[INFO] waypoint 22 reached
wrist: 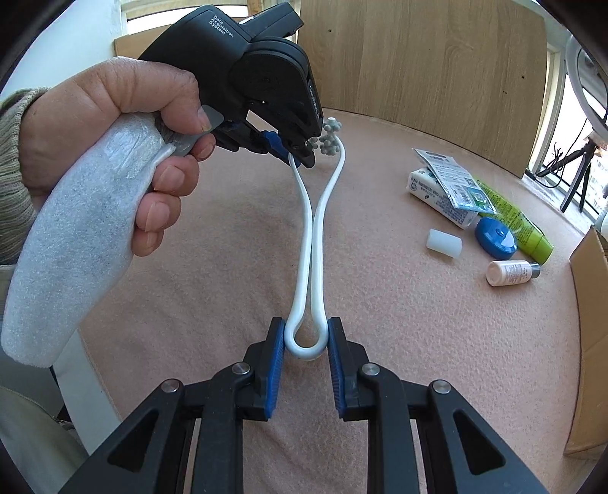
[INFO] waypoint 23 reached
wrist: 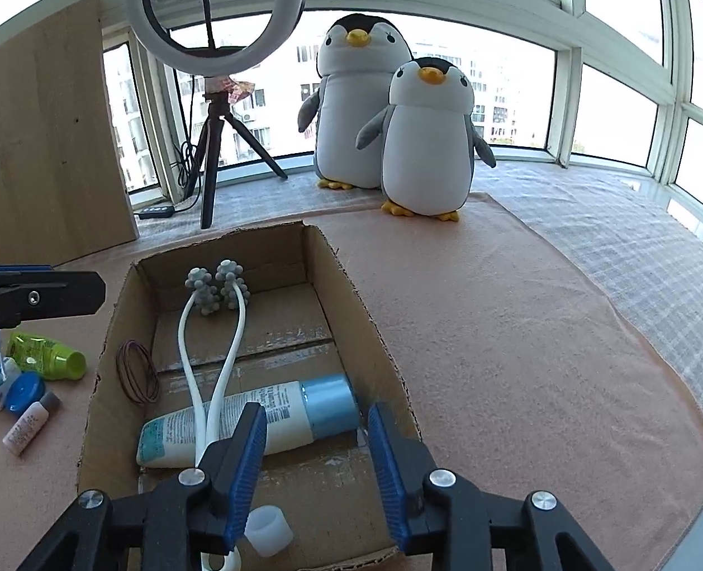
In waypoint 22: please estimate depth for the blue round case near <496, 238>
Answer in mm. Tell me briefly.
164 mm or so.
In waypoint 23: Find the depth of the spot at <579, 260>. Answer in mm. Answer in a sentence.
Its depth is about 385 mm.
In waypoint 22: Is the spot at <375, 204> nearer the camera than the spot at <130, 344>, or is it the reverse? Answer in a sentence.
The spot at <130, 344> is closest.
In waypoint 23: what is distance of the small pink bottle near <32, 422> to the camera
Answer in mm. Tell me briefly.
Close to 175 mm.
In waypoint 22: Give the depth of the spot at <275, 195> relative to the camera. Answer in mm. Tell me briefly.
Maybe 224 mm.
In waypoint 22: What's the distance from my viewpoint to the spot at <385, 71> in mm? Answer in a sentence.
The spot at <385, 71> sits about 331 mm away.
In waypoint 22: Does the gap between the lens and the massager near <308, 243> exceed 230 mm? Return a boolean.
False
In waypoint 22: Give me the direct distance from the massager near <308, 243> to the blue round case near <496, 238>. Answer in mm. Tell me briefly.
Estimated: 178 mm.
